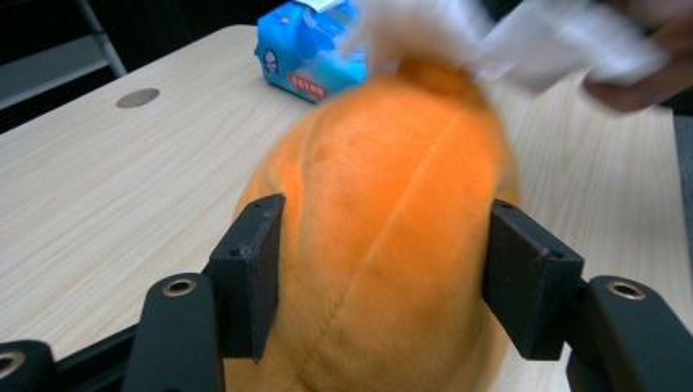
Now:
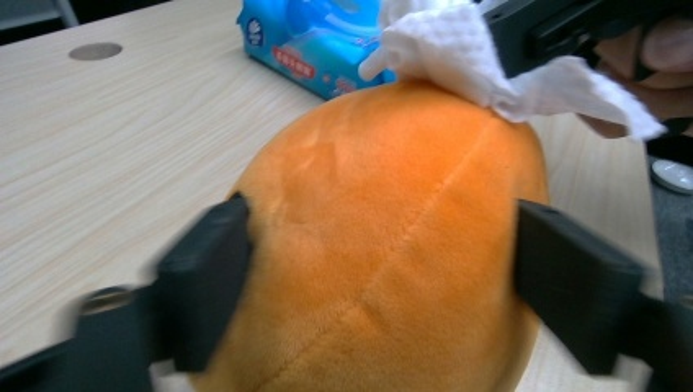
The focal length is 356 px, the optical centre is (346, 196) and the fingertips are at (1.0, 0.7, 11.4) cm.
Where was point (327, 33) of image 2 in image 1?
[334, 55]
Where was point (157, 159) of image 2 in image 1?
[195, 190]
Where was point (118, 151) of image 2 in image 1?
[162, 186]
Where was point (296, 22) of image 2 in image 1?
[305, 47]
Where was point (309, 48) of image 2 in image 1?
[320, 70]
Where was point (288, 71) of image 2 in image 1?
[304, 93]
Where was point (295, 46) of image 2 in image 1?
[307, 70]
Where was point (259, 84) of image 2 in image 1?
[279, 108]
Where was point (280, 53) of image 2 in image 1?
[295, 77]
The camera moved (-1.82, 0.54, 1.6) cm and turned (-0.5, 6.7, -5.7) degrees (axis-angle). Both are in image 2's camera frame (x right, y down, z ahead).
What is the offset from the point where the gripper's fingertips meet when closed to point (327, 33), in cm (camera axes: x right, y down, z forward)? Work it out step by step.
Match in image 1: (334, 55)
Lens distortion: small
Corrected for the turn = (334, 55) rotated by (0.5, -6.7, 5.7) degrees = (306, 48)
Disparity in x = 306 - 327 = -21 px
Pixels from centre = 306 - 346 = -40 px
Depth = (focal length × move right - pixels from centre × move ahead) / disparity = (356 × (-1.82) - (-40) × 1.6) / (-21) = (-647.92 - (-64)) / (-21) = -583.92 / (-21) = 27.8 cm
Right of the camera = (x - centre x) × depth / focal length = (327 - 346) × 27.8 / 356 = -1.5 cm
Down from the camera = (y - centre y) × depth / focal length = (33 - 196) × 27.8 / 356 = -12.7 cm
From the fingertips = (right, down, depth) - fingertips = (-1.5, -12.7, 27.8) - (1.0, 0.7, 11.4) = (-2.5, -13.4, 16.4) cm
Would the fingertips close on that exact spot? no
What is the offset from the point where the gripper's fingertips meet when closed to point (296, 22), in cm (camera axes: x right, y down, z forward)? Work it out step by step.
Match in image 1: (305, 47)
Lens distortion: small
Corrected for the turn = (305, 47) rotated by (0.5, -6.7, 5.7) degrees = (278, 35)
Disparity in x = 278 - 296 = -18 px
Pixels from centre = 278 - 346 = -68 px
Depth = (focal length × move right - pixels from centre × move ahead) / disparity = (356 × (-1.82) - (-68) × 1.6) / (-18) = (-647.92 - (-108.8)) / (-18) = -539.12 / (-18) = 30.0 cm
Right of the camera ≈ -4.2 cm
Down from the camera ≈ -14.8 cm
From the fingertips = (right, down, depth) - fingertips = (-4.2, -14.8, 30.0) - (1.0, 0.7, 11.4) = (-5.2, -15.5, 18.6) cm
Would the fingertips close on that exact spot? no
